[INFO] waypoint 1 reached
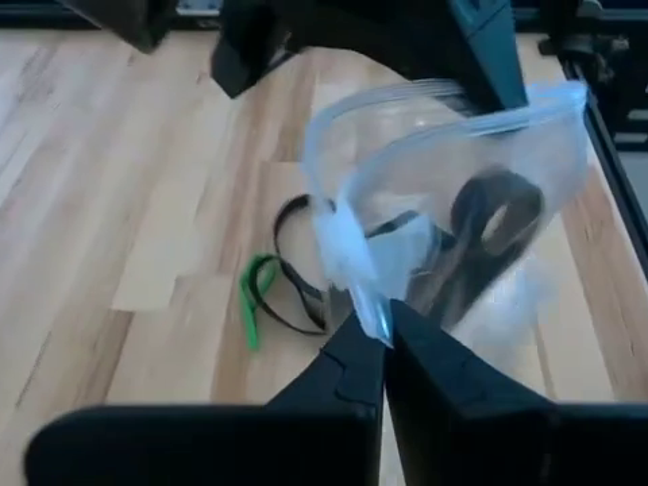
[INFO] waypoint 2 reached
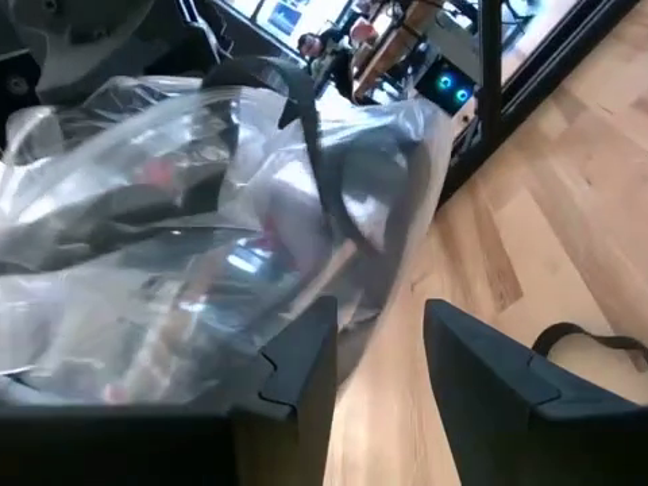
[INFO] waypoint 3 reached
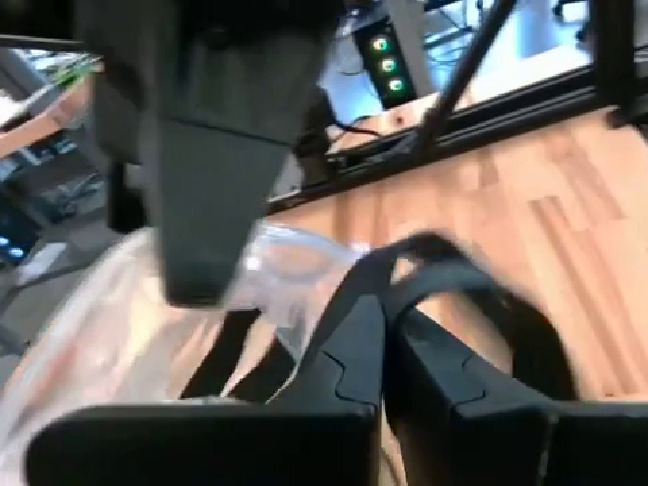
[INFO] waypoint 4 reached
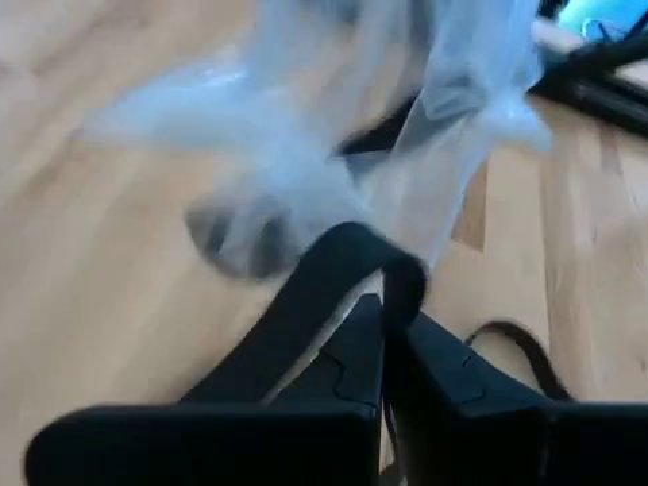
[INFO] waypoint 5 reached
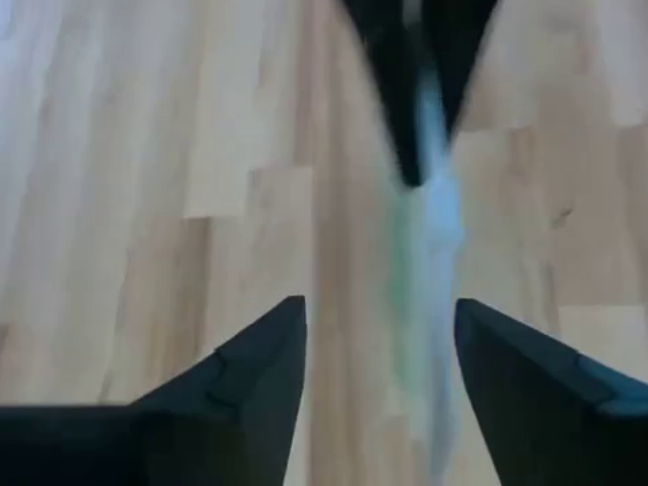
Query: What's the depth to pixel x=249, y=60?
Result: 317 millimetres
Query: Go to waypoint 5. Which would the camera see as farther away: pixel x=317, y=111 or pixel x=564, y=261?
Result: pixel x=317, y=111
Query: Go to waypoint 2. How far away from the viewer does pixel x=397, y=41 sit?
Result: 1781 millimetres
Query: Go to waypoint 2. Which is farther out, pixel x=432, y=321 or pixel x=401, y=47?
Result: pixel x=401, y=47
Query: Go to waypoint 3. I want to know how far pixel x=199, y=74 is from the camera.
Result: 103 millimetres
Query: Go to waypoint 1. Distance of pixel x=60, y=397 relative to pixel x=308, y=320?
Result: 172 millimetres
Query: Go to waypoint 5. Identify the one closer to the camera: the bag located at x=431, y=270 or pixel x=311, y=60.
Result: the bag located at x=431, y=270
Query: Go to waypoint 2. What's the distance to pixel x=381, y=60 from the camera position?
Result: 1847 millimetres
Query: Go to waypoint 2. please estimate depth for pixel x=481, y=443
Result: 74 millimetres
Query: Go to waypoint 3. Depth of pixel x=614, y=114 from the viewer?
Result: 461 millimetres
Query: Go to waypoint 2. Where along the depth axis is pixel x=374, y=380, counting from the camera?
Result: 492 millimetres
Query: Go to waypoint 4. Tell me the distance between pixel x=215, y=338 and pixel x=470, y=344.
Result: 138 millimetres
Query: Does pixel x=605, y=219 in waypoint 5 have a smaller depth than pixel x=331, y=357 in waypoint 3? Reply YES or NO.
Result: NO
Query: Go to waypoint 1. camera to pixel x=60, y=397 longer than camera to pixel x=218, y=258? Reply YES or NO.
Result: NO
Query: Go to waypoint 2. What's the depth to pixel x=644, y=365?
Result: 237 millimetres
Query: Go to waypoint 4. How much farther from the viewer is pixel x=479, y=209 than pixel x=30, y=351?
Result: 118 millimetres
